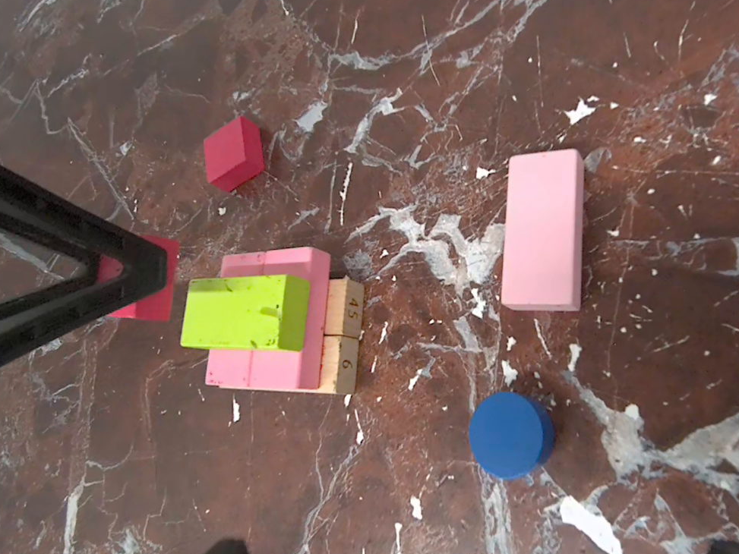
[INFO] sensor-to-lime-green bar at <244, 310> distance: 24.0 cm
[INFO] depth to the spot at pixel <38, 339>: 17.8 cm
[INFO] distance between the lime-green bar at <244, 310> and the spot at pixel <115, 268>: 5.0 cm
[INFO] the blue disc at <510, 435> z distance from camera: 18.8 cm
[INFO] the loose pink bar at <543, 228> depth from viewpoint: 19.6 cm
